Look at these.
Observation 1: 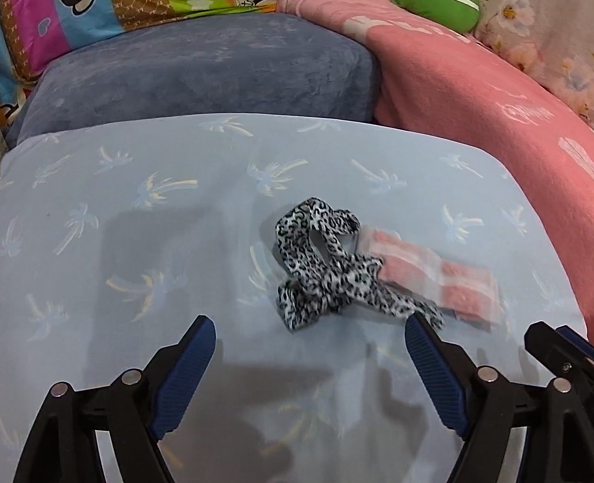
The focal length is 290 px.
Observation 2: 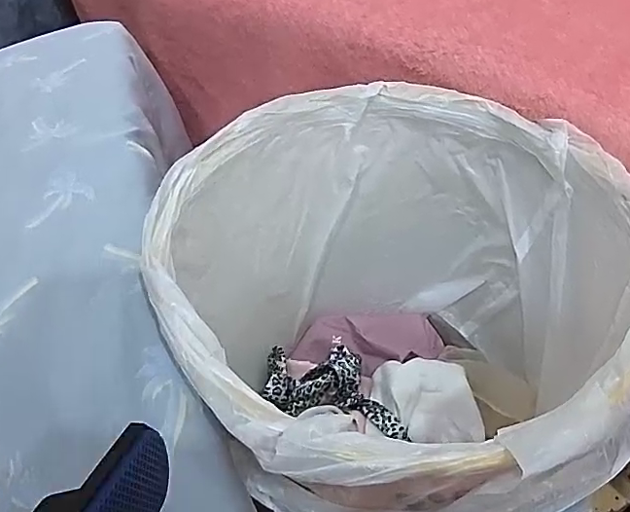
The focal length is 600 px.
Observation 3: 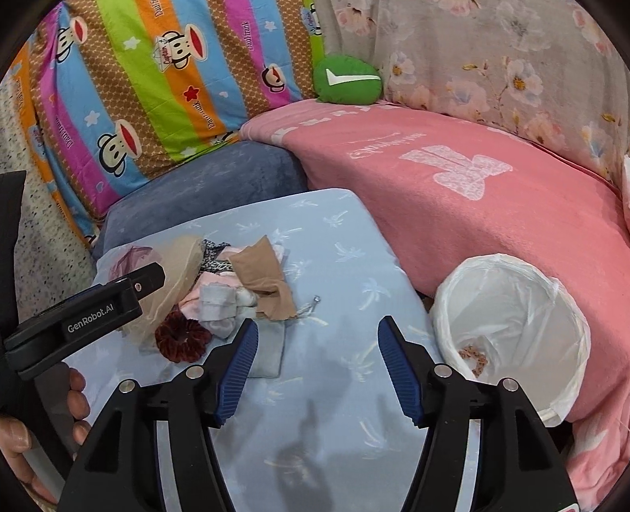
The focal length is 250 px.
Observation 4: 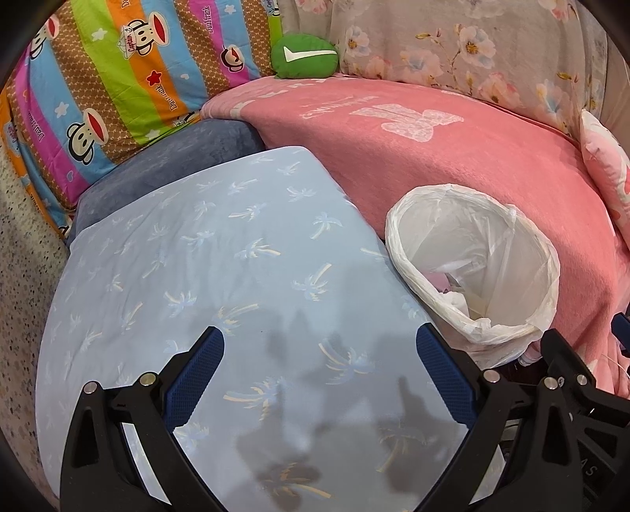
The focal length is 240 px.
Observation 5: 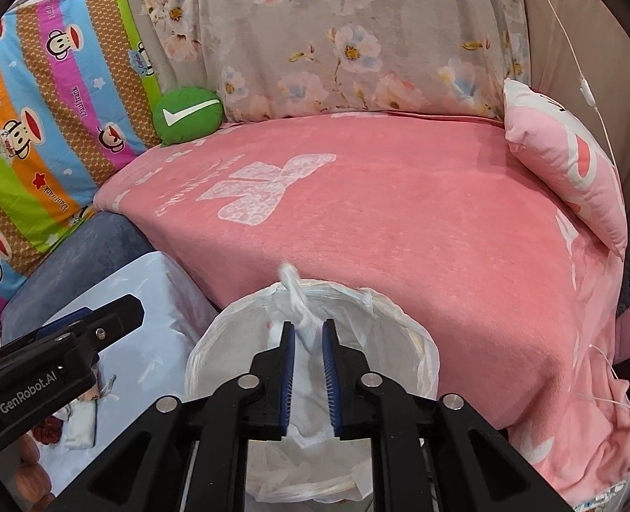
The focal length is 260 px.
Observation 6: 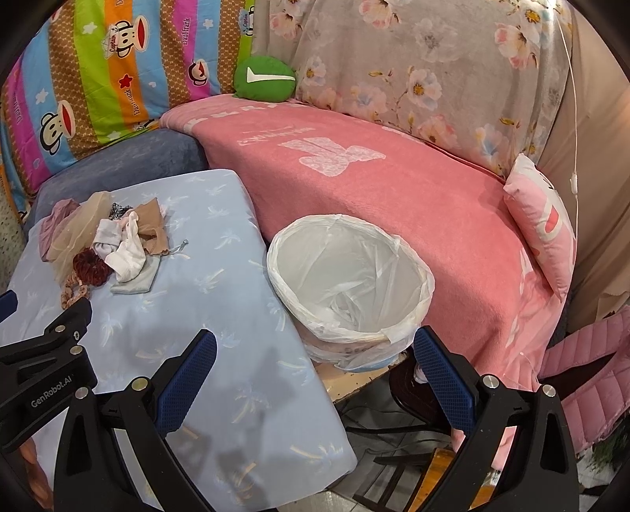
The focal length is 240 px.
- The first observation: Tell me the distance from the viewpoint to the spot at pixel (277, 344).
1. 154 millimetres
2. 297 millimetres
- 1
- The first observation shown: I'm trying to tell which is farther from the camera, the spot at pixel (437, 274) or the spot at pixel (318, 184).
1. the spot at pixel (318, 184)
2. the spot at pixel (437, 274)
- 1
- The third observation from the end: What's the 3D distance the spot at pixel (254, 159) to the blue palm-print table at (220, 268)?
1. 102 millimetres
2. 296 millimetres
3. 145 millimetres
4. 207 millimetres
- 2
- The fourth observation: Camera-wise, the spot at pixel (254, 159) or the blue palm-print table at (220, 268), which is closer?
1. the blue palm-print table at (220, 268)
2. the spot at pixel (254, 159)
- 1
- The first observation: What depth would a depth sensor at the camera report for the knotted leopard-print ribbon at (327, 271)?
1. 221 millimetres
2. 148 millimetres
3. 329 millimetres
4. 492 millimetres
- 2
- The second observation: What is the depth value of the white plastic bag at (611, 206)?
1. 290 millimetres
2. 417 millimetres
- 1
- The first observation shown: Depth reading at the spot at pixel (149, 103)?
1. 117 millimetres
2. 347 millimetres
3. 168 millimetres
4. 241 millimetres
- 2
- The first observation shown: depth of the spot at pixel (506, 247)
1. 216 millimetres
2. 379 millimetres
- 1
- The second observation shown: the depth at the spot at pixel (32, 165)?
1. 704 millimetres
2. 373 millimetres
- 2
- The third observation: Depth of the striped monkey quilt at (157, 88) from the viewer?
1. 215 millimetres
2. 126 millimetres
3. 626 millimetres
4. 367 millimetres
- 3
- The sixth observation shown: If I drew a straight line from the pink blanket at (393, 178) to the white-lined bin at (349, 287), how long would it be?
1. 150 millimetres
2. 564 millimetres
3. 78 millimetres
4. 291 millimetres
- 4
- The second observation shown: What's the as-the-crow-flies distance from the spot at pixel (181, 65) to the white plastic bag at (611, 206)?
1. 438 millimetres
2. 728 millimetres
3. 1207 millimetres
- 1
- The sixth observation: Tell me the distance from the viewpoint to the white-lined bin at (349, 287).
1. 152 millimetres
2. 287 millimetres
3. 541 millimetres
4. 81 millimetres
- 3
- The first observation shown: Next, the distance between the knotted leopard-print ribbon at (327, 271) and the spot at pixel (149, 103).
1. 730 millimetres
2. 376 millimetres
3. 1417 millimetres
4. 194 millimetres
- 2
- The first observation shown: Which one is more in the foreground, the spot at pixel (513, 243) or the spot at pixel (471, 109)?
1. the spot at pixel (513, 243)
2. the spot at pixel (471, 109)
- 1
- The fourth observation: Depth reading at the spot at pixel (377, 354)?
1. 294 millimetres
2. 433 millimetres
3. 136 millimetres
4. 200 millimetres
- 4
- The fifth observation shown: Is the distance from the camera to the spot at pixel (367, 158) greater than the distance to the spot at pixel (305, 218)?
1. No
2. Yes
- 2
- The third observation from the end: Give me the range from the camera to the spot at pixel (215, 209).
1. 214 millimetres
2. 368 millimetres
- 2
